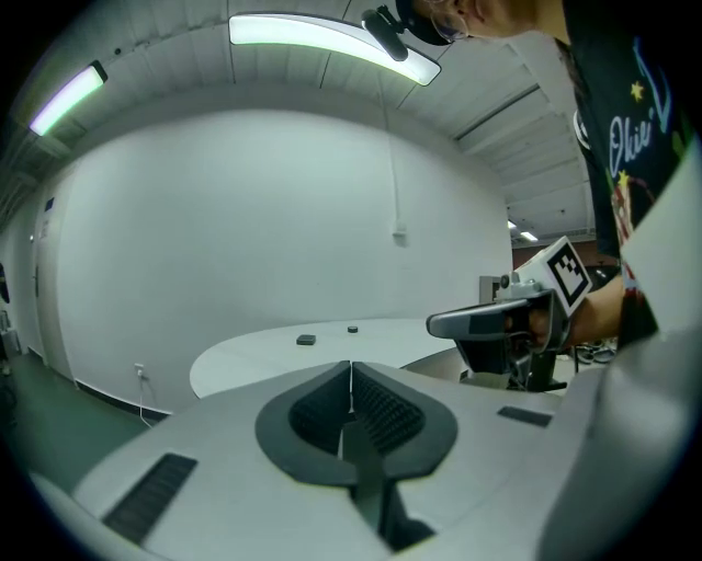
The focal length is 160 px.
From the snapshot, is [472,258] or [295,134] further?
[472,258]

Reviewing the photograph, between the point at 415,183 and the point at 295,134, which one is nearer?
the point at 295,134

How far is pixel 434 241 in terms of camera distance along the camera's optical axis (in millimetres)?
1172

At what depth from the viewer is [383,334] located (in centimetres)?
72.8

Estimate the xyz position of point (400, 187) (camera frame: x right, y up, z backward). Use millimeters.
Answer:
(362, 676, -1083)

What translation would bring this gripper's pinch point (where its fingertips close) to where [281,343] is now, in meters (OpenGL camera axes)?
(-0.283, -0.196, -0.488)

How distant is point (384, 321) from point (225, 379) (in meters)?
0.820

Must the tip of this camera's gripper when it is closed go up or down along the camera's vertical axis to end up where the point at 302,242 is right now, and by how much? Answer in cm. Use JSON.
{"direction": "up", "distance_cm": 26.4}

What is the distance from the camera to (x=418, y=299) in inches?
44.08

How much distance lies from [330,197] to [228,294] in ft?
2.624

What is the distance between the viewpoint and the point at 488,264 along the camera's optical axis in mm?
1416

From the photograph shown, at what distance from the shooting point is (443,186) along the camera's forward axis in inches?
48.18

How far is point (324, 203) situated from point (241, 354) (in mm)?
865

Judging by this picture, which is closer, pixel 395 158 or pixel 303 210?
pixel 303 210

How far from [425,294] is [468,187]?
1262 mm

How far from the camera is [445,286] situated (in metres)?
1.205

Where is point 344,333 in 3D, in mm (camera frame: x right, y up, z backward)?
(-29, -246, -740)

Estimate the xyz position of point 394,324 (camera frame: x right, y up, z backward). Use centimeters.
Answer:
(24.2, -25.0, -89.1)

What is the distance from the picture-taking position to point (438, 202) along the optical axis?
119.6 cm

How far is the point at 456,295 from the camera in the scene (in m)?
1.249

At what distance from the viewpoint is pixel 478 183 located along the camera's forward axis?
1.418m

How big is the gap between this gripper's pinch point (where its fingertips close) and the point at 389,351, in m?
0.499

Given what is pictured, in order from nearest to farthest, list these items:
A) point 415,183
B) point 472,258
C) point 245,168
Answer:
point 245,168, point 415,183, point 472,258

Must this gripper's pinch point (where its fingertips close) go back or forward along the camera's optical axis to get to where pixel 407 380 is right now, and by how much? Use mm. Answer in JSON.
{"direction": "back", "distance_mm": 35}

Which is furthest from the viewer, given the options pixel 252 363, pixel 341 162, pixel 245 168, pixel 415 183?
pixel 415 183

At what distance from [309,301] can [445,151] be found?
1.872 metres

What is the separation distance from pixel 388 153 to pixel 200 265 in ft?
4.777
